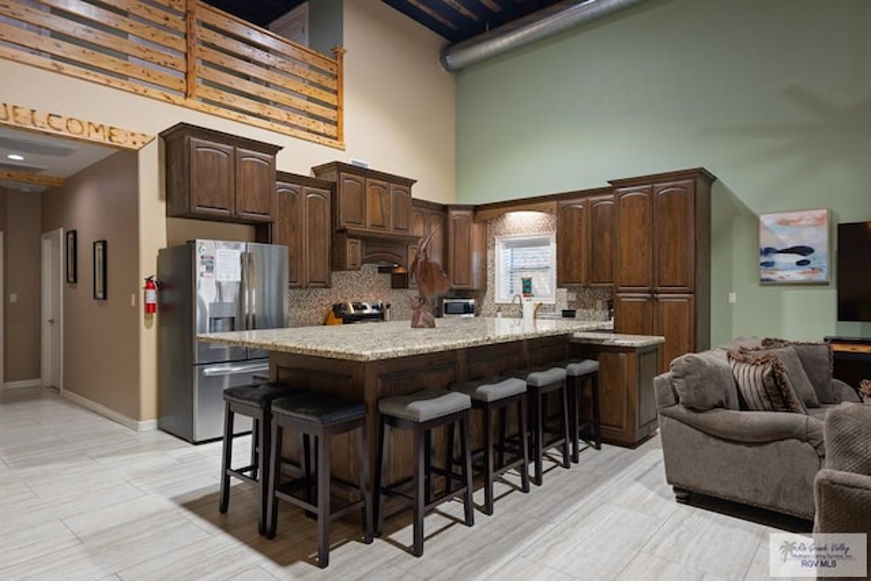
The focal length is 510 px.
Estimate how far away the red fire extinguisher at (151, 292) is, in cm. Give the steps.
Edges: (150, 275), (150, 314)
True size ≈ 36.1 cm
Size in the image = 314 − 275 = 39 px
Depth = focal length × true size ÷ size in the image = 510 × 36.1 ÷ 39 = 472.1 cm
